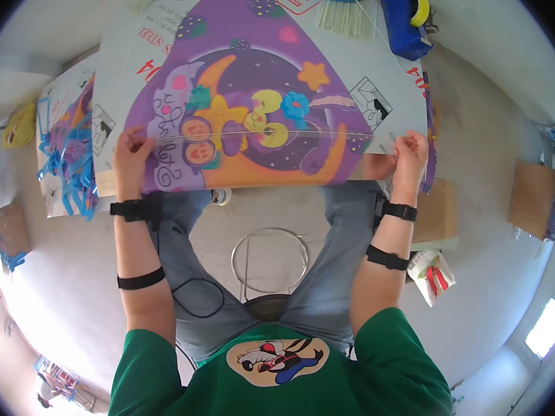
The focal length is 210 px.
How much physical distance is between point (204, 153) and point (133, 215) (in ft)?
0.563

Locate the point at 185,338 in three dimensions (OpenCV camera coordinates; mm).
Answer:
(-201, 287, 373)

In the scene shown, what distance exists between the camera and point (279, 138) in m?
0.381

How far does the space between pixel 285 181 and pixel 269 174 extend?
3.4cm

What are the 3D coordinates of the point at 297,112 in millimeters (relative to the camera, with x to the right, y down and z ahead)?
(37, -178, 370)

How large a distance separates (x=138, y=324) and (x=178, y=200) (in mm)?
321

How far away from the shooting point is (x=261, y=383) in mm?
197

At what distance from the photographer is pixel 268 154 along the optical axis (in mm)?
388

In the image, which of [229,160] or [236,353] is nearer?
[236,353]

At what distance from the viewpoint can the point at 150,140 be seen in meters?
0.326

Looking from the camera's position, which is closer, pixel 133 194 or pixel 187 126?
pixel 133 194

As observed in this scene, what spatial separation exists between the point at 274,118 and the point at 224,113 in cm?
9.3

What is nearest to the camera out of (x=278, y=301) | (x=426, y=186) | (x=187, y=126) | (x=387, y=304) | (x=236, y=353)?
(x=236, y=353)

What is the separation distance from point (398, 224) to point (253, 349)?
1.058ft

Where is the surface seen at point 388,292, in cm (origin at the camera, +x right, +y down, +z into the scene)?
(19.5, 14.6, 31.6)

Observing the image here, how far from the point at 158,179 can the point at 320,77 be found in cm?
37.8

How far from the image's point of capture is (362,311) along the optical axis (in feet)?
1.072

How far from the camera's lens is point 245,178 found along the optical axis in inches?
15.68

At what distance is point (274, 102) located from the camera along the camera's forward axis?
0.361 meters

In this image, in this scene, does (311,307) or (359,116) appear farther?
(311,307)

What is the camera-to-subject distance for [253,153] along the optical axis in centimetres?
38.7

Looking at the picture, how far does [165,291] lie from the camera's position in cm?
32.6

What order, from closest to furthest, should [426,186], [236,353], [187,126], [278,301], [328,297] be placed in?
[236,353], [187,126], [328,297], [278,301], [426,186]
